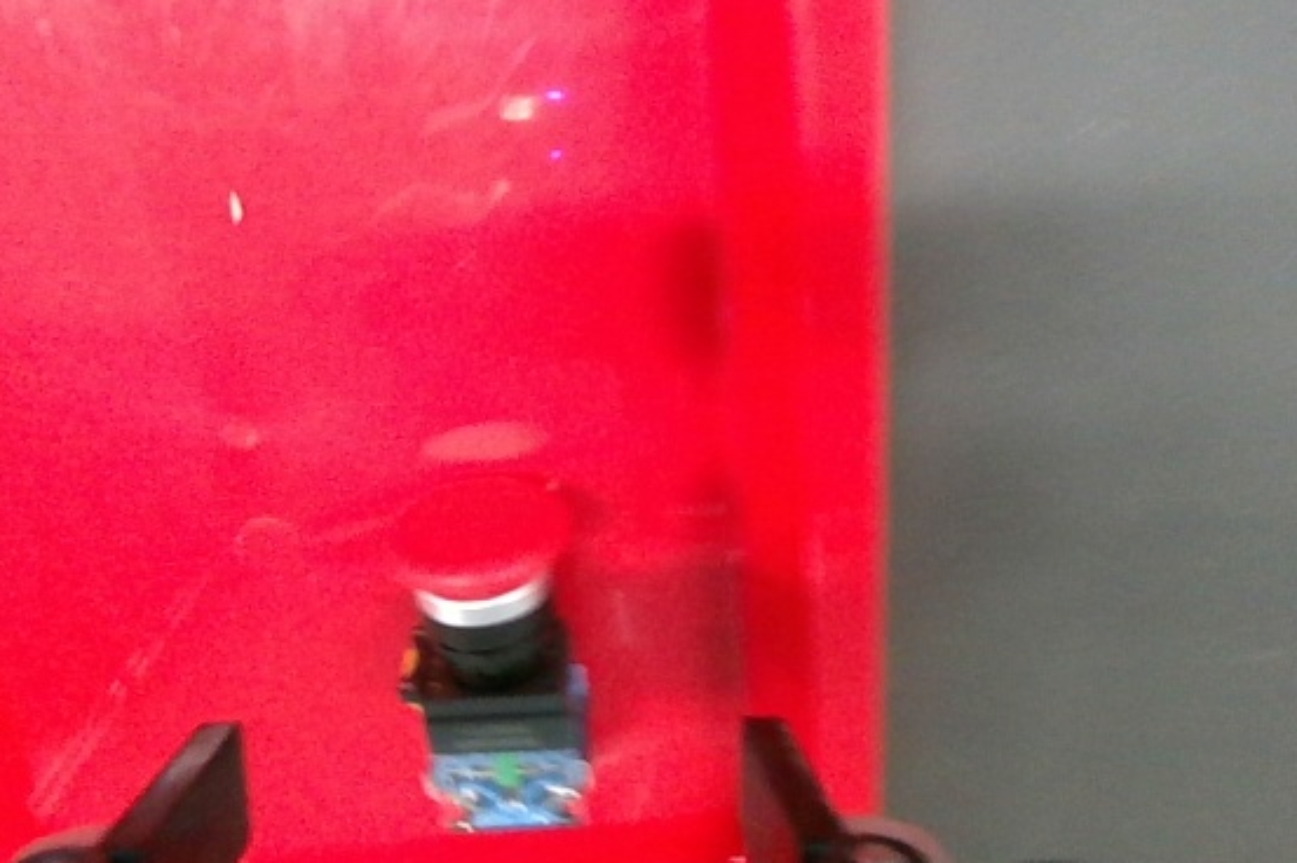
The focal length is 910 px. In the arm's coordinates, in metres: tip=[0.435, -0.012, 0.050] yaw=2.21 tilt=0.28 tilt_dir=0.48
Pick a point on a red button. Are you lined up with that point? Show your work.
Red button: pixel (491, 547)
Where the gripper would land: (509, 692)
Gap right in the picture ≈ -0.004 m
Gap up in the picture ≈ 0.028 m
Picture right, in the arm's axes = (cos(yaw), sin(yaw)) = (cos(2.21), sin(2.21)) = (-0.597, 0.803)
Picture up, in the arm's axes = (-sin(yaw), cos(yaw)) = (-0.803, -0.597)
Move = gap right · picture right + gap up · picture up = -0.004 · (-0.597, 0.803) + 0.028 · (-0.803, -0.597) = (-0.020, -0.020) m
Goal = tip + move = (0.435, -0.012) + (-0.020, -0.020) = (0.415, -0.032) m
Distance to move = √((-0.020)² + (-0.020)²) = 0.028 m
Lined up (within 0.02 m)? 0.028 ≥ 0.02, so no
